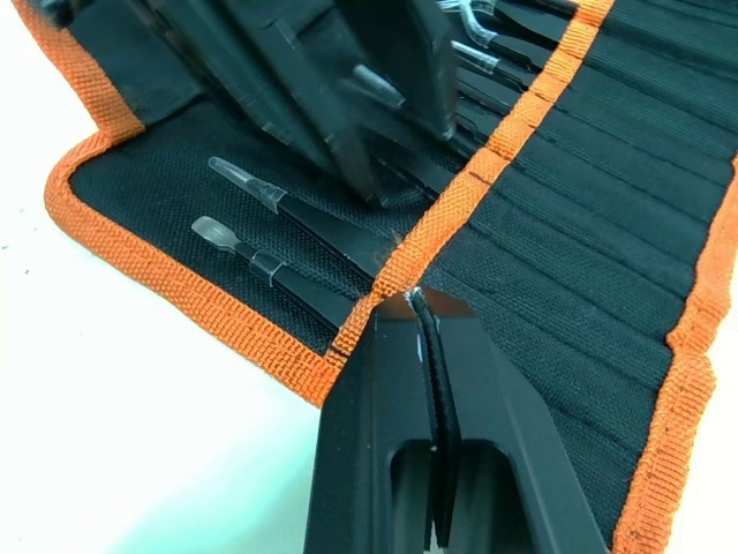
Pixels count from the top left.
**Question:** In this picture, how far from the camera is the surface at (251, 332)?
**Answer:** About 107 mm.

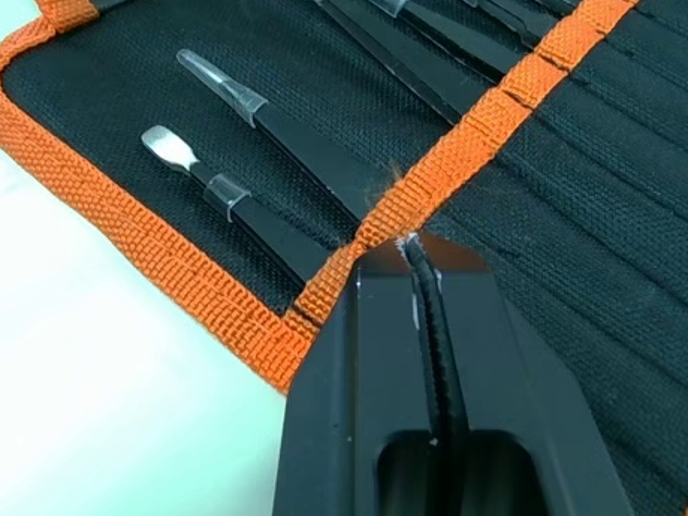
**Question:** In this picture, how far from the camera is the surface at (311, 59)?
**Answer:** About 131 mm.

